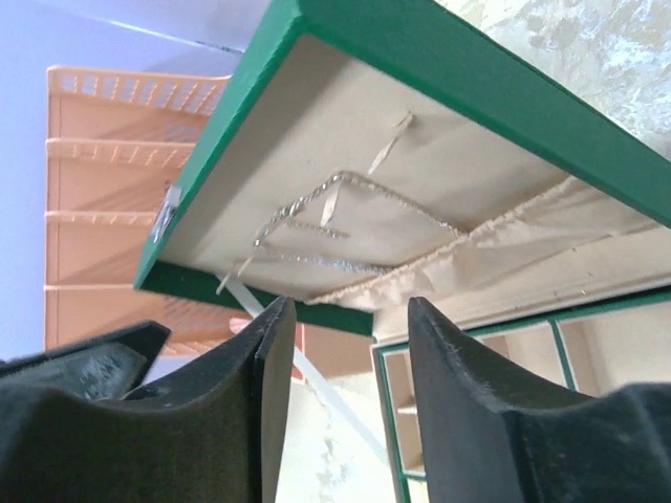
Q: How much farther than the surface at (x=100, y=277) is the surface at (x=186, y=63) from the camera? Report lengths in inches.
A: ~4.8 inches
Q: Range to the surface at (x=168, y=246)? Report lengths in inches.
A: ~10.3 inches
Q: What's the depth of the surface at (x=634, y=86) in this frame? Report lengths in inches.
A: ~9.4 inches
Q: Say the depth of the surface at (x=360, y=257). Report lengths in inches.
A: ~9.8 inches
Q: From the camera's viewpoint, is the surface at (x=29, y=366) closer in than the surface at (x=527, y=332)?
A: yes
